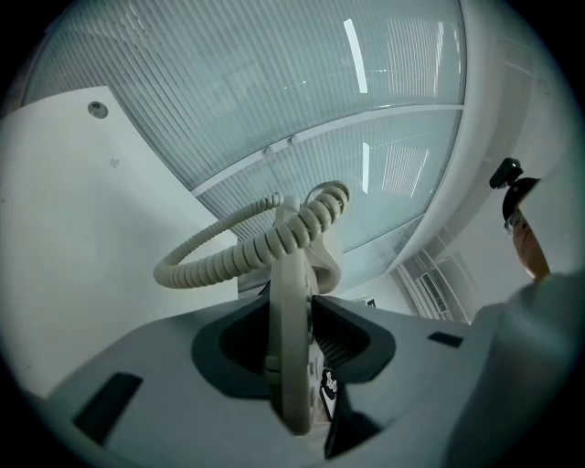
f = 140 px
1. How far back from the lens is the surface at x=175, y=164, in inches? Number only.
14.6
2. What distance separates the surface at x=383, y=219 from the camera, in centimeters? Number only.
99.2
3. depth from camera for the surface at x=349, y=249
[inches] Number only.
47.8
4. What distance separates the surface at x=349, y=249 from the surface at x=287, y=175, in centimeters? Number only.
94.7
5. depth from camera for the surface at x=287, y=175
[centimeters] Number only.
54.1
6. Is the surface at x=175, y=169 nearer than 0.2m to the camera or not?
no
